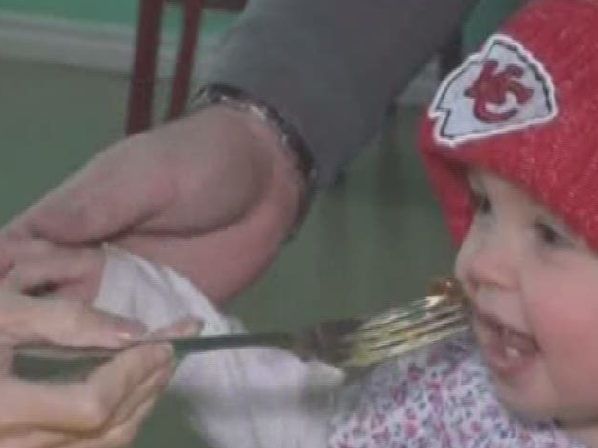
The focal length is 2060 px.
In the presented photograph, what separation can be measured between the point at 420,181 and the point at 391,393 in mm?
2555

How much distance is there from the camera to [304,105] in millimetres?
1236

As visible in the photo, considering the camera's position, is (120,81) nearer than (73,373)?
No

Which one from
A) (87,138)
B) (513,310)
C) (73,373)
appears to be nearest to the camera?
(73,373)

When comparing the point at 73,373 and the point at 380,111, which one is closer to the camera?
the point at 73,373

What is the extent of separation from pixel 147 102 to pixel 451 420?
265cm

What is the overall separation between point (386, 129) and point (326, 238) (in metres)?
0.84

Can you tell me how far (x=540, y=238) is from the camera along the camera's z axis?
1.14 m

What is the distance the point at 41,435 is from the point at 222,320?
0.41m

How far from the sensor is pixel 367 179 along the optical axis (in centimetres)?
381

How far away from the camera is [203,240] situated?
1.21 metres

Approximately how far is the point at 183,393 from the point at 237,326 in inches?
2.3

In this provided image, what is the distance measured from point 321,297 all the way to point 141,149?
1864 mm

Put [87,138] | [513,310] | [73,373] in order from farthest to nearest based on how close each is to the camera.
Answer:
[87,138]
[513,310]
[73,373]

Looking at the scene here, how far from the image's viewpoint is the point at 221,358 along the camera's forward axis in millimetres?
1284

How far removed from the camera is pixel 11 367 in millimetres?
833

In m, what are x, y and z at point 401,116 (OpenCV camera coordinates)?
(0.21, -0.22, 4.29)

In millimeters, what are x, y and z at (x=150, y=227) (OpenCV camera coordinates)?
(-85, 2, 1180)

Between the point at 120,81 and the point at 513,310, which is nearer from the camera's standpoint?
the point at 513,310

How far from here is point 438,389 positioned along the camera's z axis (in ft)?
4.08

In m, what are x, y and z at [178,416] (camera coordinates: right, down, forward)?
(-0.15, 0.24, 2.54)

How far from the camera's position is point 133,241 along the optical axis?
3.88 ft

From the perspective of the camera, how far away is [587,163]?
1.10m
